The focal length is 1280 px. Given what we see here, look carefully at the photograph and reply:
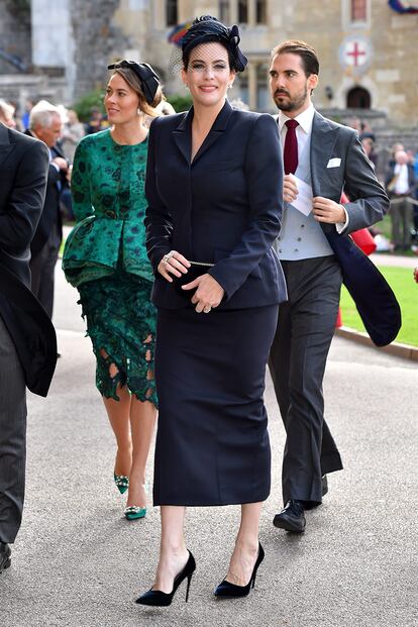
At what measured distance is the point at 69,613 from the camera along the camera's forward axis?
4.76 m

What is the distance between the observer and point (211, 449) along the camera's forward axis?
16.3 feet

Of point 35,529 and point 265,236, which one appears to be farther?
point 35,529

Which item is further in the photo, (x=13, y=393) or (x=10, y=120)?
(x=10, y=120)

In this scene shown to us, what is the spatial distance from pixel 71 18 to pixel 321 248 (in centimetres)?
4333

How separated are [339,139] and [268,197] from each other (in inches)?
52.4

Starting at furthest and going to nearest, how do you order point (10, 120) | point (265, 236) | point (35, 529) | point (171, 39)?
point (171, 39) > point (10, 120) > point (35, 529) > point (265, 236)

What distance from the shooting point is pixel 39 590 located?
5.04 metres

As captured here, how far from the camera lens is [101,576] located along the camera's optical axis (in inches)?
206

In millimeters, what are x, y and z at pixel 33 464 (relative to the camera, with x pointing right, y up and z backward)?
(-977, -845, -7168)

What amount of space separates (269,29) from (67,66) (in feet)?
24.9

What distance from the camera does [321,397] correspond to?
6.07m

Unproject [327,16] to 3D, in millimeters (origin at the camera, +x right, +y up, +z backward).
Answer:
(4146, 10374, -44906)

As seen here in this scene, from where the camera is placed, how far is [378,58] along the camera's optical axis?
44.3 meters

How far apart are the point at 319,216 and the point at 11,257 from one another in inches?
57.5

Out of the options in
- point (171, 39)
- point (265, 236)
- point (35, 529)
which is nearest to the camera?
point (265, 236)

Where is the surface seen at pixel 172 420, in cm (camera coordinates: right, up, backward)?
(-14, -41, -496)

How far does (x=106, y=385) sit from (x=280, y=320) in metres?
0.93

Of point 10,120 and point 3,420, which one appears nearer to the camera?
point 3,420

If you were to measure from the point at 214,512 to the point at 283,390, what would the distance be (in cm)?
68

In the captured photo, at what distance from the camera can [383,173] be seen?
32656 millimetres

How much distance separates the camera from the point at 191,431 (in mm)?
4953

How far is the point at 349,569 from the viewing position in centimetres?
526
